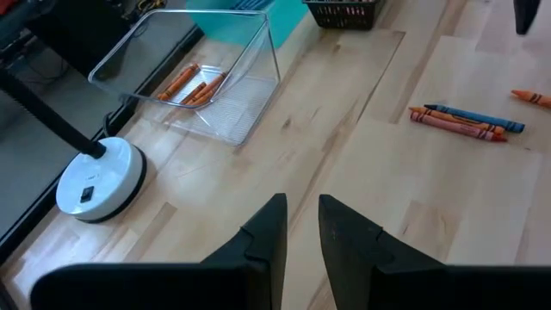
hand lateral shift for the blue crayon at [515, 127]:
0.22 metres right
TCP to the red crayon at [460, 128] along tool axis:
0.19 metres
the blue crayon at [515, 127] offset from the jaw tips along pointing direction:
0.17 metres
the orange crayon at [441, 115] lateral displacement from the jaws:
0.17 metres right
